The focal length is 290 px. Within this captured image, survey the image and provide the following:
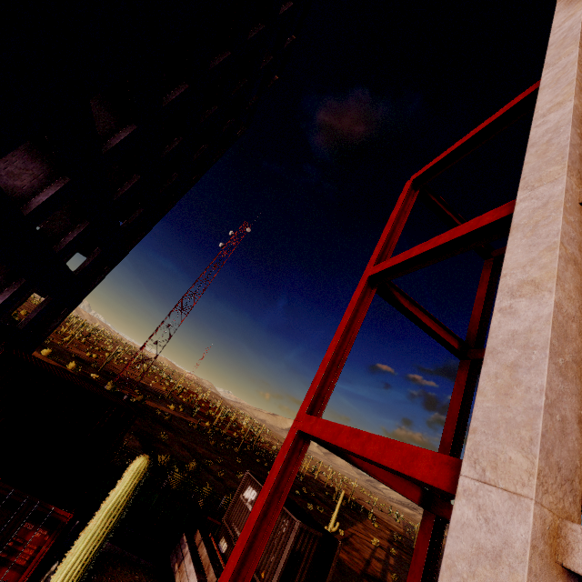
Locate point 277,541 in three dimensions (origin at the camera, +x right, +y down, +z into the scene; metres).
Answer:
(-0.54, 10.17, 11.81)

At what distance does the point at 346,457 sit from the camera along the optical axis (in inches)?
244

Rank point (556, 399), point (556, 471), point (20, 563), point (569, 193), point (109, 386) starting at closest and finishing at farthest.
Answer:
point (556, 471) → point (556, 399) → point (569, 193) → point (20, 563) → point (109, 386)

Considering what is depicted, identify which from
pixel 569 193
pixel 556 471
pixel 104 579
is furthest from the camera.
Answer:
pixel 104 579

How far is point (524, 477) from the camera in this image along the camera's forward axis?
2303mm

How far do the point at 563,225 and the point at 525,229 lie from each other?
0.42 m

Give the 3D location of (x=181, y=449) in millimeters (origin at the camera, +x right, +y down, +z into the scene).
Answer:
(-19522, 28271, 51844)

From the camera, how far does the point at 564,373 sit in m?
2.74

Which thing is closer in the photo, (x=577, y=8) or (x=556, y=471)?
(x=556, y=471)

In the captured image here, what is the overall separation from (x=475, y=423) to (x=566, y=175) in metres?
3.51

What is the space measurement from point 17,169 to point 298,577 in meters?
19.4

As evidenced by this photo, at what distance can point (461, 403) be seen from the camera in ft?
25.4

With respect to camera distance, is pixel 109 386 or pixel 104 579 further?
pixel 109 386

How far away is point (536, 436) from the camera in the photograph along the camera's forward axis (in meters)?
2.40

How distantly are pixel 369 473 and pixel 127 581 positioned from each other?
12.2m

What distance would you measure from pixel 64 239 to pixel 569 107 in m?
19.0

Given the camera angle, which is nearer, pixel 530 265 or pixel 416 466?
pixel 416 466

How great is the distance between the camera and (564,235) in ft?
11.2

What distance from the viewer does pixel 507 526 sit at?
221 cm

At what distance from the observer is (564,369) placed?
2.75m

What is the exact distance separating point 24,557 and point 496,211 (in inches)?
580

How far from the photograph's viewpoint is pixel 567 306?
3064 millimetres

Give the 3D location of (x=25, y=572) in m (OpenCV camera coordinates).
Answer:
(-7.59, 8.03, 8.30)
